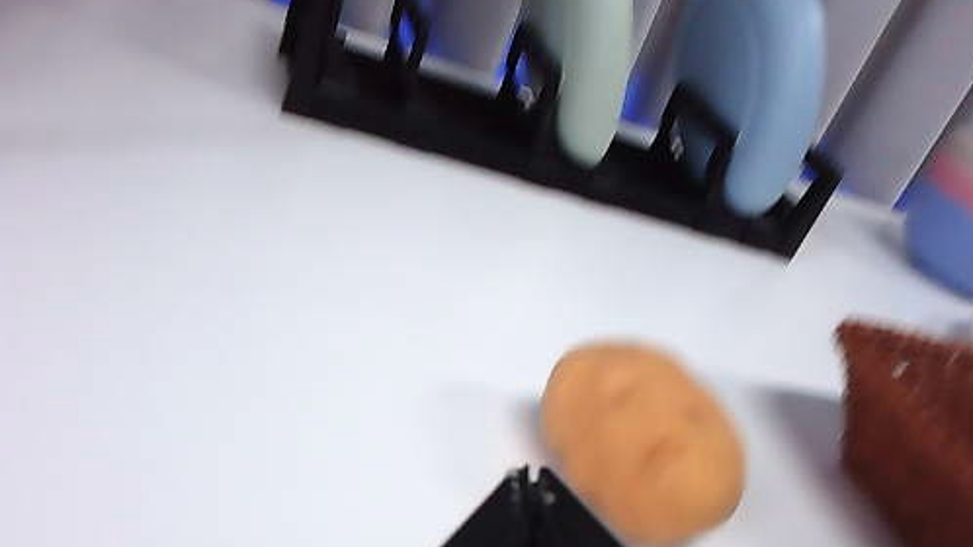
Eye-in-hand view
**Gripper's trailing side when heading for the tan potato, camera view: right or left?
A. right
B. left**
B. left

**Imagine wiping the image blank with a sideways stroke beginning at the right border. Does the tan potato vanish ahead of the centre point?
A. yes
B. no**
A. yes

